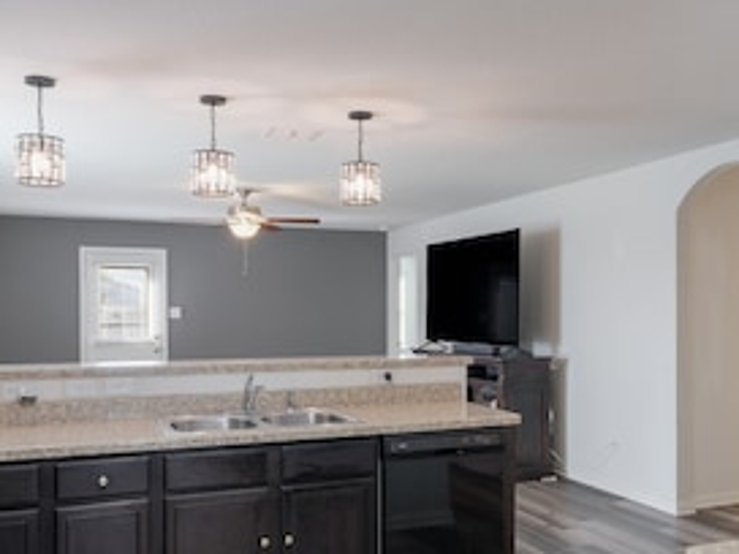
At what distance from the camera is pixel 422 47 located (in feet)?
10.2

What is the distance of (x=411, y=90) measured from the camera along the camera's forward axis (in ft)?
12.3

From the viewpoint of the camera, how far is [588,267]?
613 cm

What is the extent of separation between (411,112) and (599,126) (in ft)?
3.61

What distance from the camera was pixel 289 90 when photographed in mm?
3776

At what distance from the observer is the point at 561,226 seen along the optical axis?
652 centimetres

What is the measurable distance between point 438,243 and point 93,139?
407 centimetres

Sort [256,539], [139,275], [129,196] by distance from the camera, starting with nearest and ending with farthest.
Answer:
[256,539]
[129,196]
[139,275]

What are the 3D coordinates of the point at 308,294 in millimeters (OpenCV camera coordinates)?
(-747, 237, 9841)

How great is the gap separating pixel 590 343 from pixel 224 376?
3.43 metres

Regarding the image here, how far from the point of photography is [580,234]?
6.25 m

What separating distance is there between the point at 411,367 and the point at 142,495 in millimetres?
1593

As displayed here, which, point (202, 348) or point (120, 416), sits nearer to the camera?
point (120, 416)

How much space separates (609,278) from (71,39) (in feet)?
13.8

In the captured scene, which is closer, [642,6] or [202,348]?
[642,6]

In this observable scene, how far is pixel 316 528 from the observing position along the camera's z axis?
3.24 metres

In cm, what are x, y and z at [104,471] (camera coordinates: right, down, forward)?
(-100, 74, 297)

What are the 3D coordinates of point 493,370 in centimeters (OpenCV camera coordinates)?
(107, 81, 651)

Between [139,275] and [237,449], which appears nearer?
[237,449]

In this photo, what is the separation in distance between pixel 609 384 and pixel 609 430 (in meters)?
0.36

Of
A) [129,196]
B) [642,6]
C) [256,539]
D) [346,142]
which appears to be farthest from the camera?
[129,196]

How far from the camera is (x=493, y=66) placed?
132 inches

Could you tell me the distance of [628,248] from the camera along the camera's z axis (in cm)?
565
